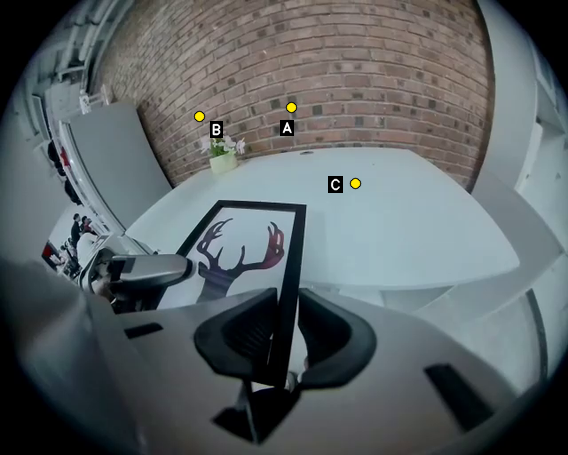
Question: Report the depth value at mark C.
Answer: 10.6 inches.

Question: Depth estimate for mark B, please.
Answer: 21.6 inches.

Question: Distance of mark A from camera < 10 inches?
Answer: No.

